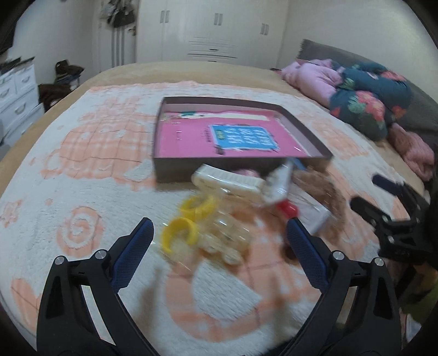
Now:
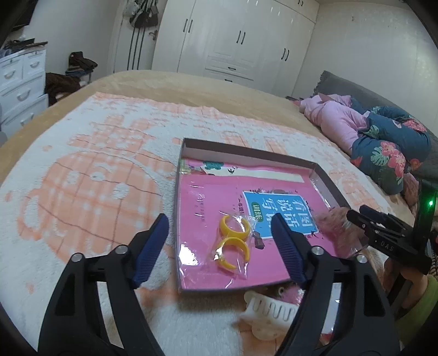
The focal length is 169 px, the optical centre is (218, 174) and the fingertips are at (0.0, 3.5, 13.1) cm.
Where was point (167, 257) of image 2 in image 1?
[151, 162]
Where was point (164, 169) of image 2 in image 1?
[151, 120]
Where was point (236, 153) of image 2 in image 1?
[206, 103]
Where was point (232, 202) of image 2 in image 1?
[200, 130]
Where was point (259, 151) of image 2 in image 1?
[225, 99]
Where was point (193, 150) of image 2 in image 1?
[172, 105]
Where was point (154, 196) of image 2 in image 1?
[144, 133]
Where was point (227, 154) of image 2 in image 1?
[199, 104]
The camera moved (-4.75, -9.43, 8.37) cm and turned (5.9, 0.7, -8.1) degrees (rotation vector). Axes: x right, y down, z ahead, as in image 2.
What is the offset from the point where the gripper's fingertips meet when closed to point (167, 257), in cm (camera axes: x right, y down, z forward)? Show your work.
In image 1: (151, 162)
Lens distortion: too large to triangulate
Depth ≈ 15.4 cm
Right of the camera ≈ -5.3 cm
Down from the camera ≈ 8.5 cm
From the fingertips = (right, down, depth) - fingertips = (-5.3, 8.5, 15.4) - (0.0, 3.5, 13.1) = (-5.3, 5.0, 2.3) cm
Between the fingers? no
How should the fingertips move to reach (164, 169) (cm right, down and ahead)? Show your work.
In image 1: (151, 120)
Lens distortion: too large to triangulate
Depth ≈ 25.4 cm
Right of the camera ≈ -8.5 cm
Down from the camera ≈ -0.7 cm
From the fingertips = (right, down, depth) - fingertips = (-8.5, -0.7, 25.4) - (0.0, 3.5, 13.1) = (-8.5, -4.2, 12.3) cm
Between the fingers? no
